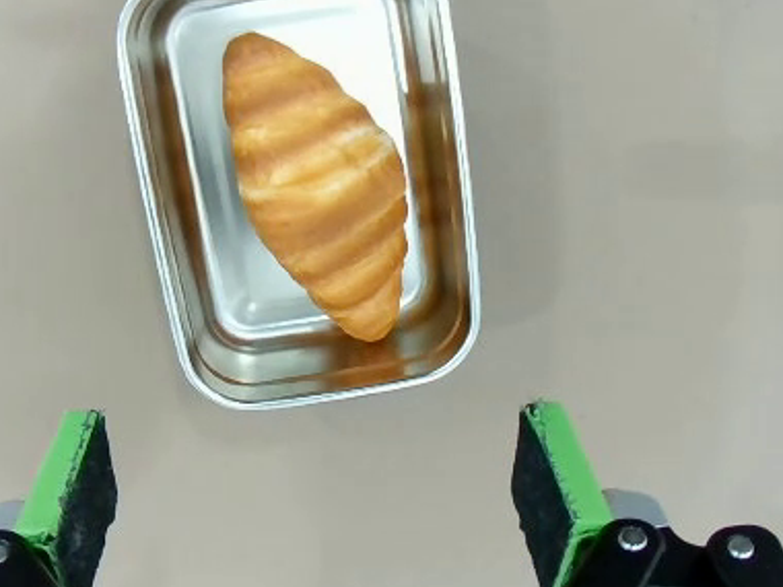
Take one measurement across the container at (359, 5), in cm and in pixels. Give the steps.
Real size ≈ 13.3 cm
Edge pixels: (142, 199), (464, 147)
Apparent size = √((464 − 142)² + (199 − 147)²) = 326 px
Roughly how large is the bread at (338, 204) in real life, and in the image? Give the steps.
Real size ≈ 11.9 cm
Edge pixels: (222, 68), (401, 278)
Apparent size = √((401 − 222)² + (278 − 68)²) = 276 px
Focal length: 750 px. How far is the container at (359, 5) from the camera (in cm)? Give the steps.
Distance from the camera = focal length × real size ÷ apparent size = 750 × 13.3 ÷ 326 = 30.6 cm
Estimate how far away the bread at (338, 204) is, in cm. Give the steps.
Distance from the camera = focal length × real size ÷ apparent size = 750 × 11.9 ÷ 276 = 32.3 cm
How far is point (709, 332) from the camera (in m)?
0.366
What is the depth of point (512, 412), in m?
0.375
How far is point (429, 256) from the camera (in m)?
0.346
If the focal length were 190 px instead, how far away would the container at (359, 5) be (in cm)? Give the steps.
Distance from the camera = focal length × real size ÷ apparent size = 190 × 13.3 ÷ 326 = 7.8 cm
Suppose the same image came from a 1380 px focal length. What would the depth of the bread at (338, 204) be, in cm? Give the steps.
Distance from the camera = focal length × real size ÷ apparent size = 1380 × 11.9 ÷ 276 = 59.5 cm
